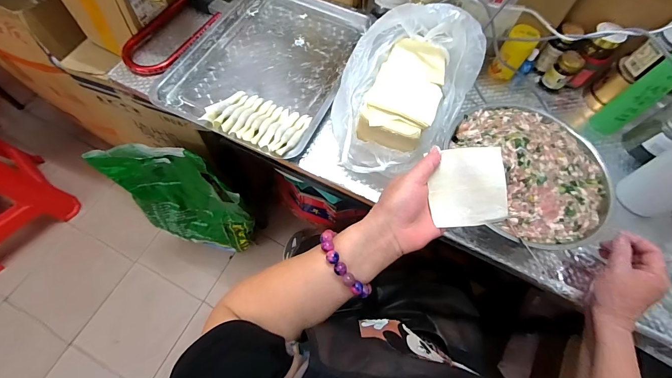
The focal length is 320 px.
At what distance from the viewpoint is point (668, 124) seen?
1.676ft

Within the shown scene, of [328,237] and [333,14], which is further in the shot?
[333,14]

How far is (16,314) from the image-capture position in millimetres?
1075

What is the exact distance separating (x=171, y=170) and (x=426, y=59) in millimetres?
623

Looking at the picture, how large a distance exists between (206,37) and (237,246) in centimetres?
63.5

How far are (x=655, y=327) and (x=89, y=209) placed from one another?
158.5cm

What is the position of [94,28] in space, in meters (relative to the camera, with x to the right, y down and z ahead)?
(-0.509, -0.337, 0.655)

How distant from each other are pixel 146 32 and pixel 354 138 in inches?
19.13

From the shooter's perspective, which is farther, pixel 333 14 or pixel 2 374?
pixel 2 374

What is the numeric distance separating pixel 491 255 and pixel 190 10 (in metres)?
0.723

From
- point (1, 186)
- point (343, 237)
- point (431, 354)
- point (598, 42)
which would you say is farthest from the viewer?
point (1, 186)

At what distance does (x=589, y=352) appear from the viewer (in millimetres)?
411

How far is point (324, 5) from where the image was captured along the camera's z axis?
26.27 inches

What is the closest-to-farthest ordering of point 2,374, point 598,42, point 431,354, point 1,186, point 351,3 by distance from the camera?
1. point 431,354
2. point 598,42
3. point 351,3
4. point 1,186
5. point 2,374

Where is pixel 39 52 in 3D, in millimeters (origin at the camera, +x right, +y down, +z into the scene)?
(-695, -319, 728)

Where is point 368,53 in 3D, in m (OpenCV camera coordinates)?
(0.050, -0.211, 0.491)

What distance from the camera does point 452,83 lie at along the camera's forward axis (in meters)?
0.490

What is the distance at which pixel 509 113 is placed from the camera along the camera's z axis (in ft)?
1.606

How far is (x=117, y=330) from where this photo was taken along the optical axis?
104.7cm

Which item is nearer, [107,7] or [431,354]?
[431,354]

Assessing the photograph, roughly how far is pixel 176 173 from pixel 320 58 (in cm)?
44.5

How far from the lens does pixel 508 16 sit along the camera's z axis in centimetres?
56.5

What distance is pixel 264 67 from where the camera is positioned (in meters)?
0.599
